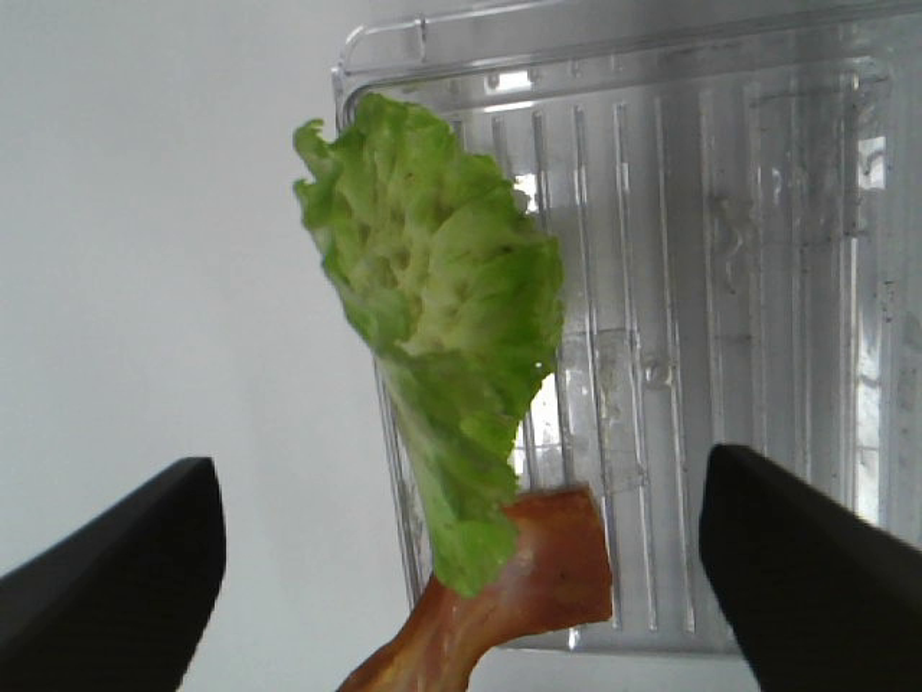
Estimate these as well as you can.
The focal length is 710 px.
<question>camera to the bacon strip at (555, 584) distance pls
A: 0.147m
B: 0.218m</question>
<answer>B</answer>
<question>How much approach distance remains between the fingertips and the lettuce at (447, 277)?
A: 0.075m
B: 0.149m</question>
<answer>A</answer>
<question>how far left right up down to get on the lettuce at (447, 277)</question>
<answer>0.002m to the left, 0.016m up</answer>
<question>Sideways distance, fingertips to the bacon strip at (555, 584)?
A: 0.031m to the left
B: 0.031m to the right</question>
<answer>B</answer>
